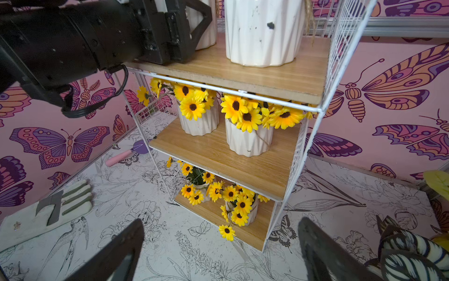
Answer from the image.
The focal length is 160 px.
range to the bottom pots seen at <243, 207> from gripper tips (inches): 10.4
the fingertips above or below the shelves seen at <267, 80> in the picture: below
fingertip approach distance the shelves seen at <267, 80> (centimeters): 10.1
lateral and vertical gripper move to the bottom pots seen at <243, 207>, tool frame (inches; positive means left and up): -1.9, -7.4
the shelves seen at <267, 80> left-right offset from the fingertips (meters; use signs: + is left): -0.045
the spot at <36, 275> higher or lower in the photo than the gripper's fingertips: lower
